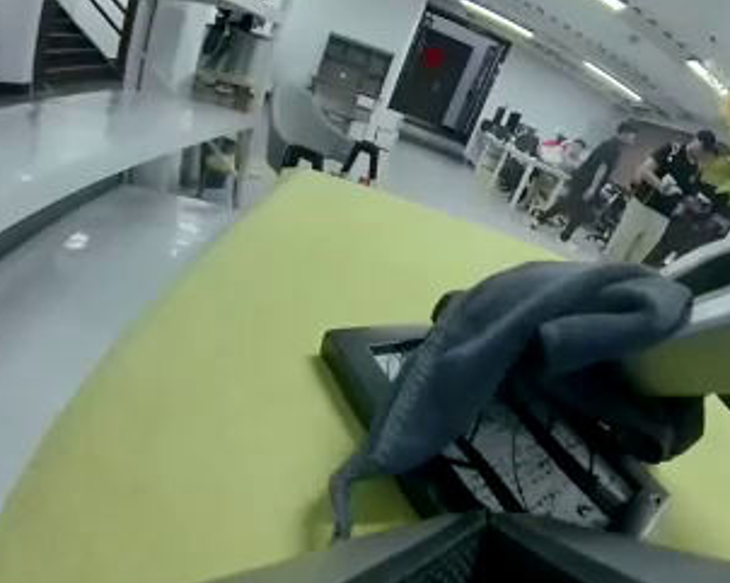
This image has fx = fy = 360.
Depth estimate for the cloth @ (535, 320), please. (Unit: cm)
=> It's 11.1 cm away.
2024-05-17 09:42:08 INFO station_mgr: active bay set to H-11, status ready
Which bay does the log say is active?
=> H-11
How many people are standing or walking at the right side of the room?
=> Two people are on their feet there.
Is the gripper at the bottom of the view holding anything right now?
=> No, nothing can be seen held in the dark gripper at the bottom edge.
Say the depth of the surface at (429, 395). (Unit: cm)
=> 11.9 cm from the camera.
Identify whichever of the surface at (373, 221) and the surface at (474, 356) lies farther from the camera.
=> The surface at (373, 221) is more distant.
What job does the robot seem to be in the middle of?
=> Possibly handling a grey-blue cloth
